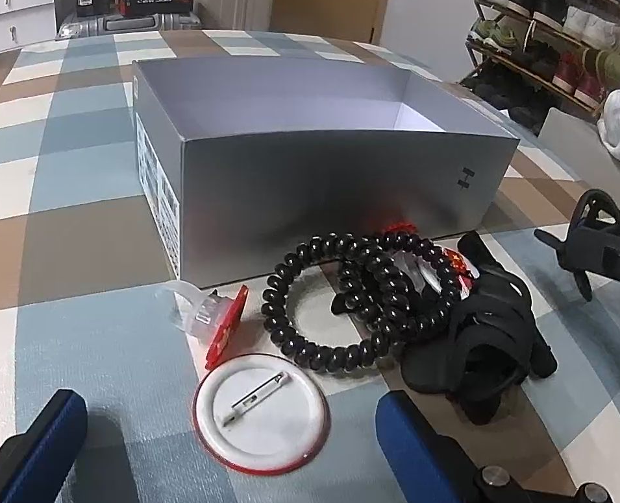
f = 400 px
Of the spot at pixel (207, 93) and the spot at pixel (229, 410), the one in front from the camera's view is the spot at pixel (229, 410).
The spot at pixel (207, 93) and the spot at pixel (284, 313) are 12.4 centimetres apart.
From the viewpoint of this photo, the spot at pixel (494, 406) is 13.5 centimetres away.
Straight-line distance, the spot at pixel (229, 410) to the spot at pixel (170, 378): 2.3 centimetres.
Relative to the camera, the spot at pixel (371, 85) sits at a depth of 24.2 centimetres.
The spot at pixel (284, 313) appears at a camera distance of 14.1 centimetres.
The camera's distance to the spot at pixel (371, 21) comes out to 210.2 centimetres.
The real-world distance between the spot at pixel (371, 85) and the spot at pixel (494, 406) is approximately 19.8 centimetres.
